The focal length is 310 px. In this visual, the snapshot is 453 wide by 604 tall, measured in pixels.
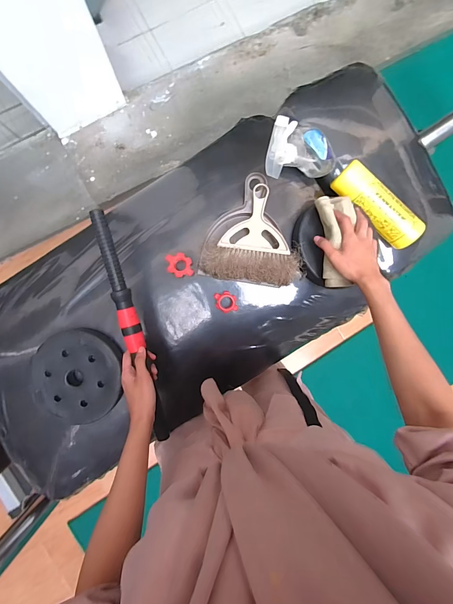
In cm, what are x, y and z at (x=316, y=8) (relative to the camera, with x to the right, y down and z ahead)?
(36.6, -118.7, 123.6)

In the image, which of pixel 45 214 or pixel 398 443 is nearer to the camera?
pixel 398 443

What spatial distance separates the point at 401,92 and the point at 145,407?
1.879 metres

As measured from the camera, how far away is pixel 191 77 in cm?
115.7

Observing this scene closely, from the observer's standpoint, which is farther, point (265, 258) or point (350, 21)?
point (350, 21)

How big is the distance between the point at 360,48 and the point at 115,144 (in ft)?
3.550

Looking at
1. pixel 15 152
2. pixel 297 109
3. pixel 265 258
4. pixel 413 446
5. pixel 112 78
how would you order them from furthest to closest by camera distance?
pixel 15 152 > pixel 112 78 > pixel 297 109 > pixel 265 258 > pixel 413 446

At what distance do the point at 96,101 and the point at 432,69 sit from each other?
57.91 inches

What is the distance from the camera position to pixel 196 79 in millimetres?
1154

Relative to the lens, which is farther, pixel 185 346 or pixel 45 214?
pixel 45 214

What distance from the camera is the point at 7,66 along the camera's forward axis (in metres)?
0.825

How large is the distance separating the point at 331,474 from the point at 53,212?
1.342m

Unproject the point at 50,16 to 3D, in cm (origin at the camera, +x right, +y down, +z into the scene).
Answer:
(-44.1, -71.5, 76.5)

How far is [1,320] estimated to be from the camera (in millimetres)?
606

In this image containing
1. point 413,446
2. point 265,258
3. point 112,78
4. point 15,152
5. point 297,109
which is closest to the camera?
point 413,446

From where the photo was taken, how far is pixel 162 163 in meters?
1.159

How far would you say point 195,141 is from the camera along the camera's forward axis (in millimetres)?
1187

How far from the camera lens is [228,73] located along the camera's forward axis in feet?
3.839

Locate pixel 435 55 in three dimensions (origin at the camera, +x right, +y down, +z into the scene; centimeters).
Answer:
(92.5, -108.9, 135.1)

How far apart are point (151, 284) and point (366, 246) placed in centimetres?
43.5

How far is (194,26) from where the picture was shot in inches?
57.55

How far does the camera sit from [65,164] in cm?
117.4

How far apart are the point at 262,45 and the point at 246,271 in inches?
45.78
